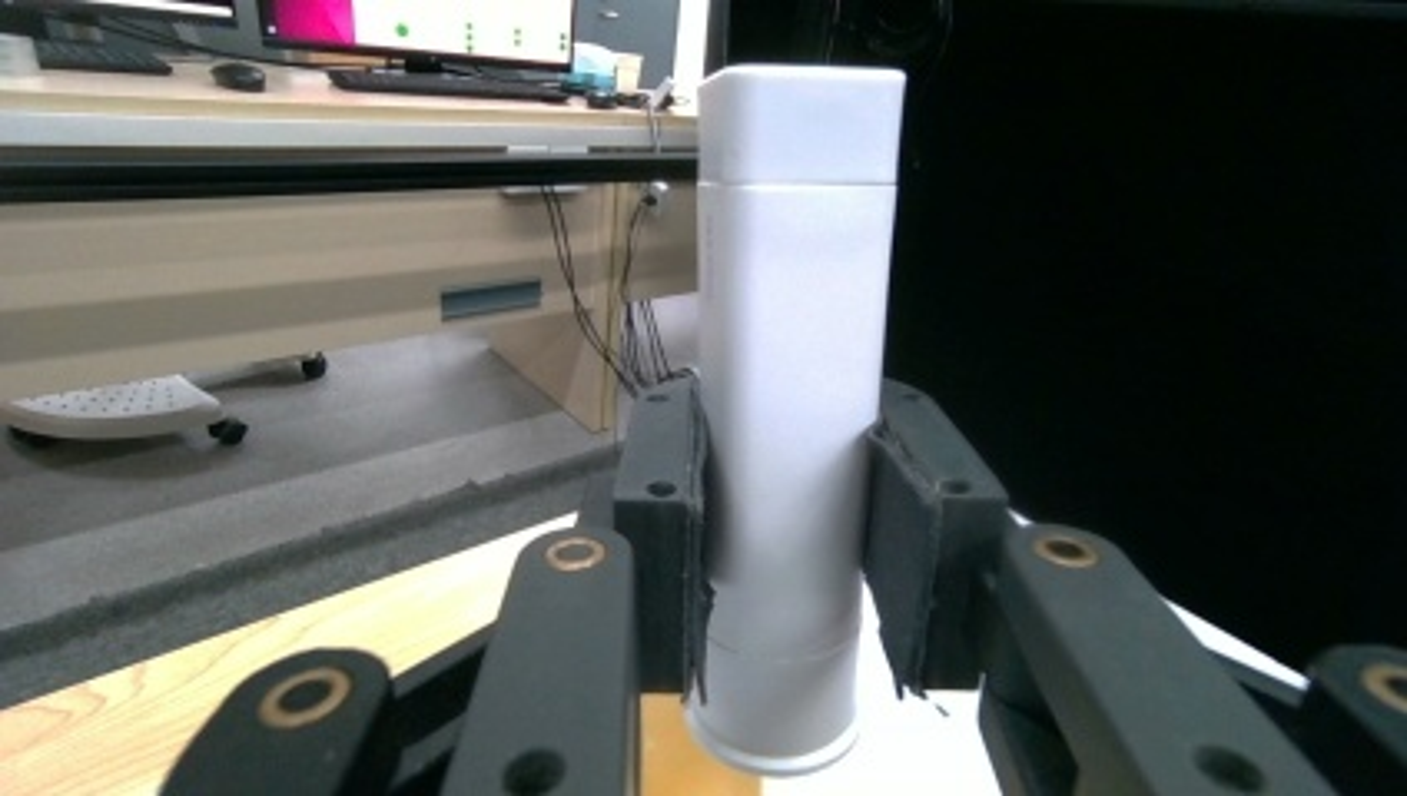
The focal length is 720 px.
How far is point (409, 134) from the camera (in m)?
1.181
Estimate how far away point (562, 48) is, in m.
1.611
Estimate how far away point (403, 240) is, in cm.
126.1
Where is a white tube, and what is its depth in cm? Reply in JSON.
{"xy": [798, 124], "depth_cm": 7.9}
